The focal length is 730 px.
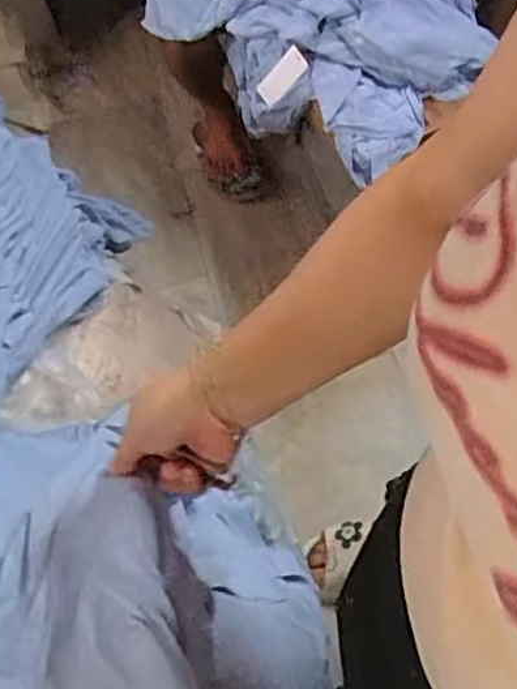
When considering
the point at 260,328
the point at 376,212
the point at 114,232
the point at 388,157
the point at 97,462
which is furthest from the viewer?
the point at 114,232

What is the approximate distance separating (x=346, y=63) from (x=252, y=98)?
21.2 cm

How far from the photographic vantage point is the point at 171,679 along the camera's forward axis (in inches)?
19.33

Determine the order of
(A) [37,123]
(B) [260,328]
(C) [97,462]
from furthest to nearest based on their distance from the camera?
1. (A) [37,123]
2. (C) [97,462]
3. (B) [260,328]

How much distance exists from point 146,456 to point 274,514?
0.34 meters

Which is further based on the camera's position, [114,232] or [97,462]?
[114,232]

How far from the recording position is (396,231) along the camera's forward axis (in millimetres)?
413

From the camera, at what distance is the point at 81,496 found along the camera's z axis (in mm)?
688

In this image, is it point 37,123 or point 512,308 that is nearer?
point 512,308

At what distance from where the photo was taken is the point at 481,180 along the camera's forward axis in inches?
14.62

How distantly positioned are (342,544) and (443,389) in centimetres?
100.6

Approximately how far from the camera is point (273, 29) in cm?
118.1

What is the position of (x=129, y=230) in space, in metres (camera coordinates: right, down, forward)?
(-0.233, -0.212, 1.336)

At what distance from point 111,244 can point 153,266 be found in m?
0.37

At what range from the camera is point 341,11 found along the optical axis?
113.5 centimetres

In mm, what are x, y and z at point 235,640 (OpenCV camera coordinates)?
(-15, 211, 591)

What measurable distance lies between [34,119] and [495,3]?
1.28 m

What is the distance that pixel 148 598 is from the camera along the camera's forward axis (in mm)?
504

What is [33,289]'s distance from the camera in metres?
0.86

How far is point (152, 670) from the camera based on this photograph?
1.617ft

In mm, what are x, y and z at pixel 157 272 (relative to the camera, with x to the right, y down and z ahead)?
(-227, -170, 1668)

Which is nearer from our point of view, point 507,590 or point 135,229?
point 507,590

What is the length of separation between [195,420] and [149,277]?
3.890ft
